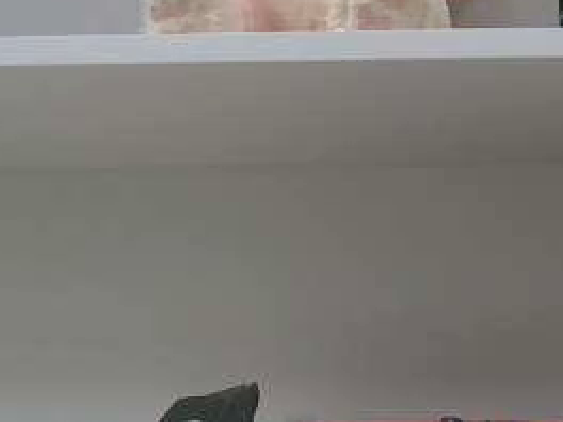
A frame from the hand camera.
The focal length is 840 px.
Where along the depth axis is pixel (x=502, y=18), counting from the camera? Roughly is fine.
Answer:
about 70 centimeters
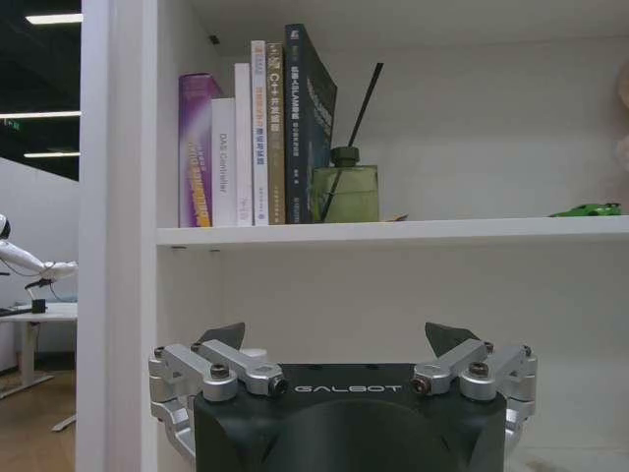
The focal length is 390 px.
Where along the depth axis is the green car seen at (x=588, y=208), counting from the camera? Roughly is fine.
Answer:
about 47 centimeters
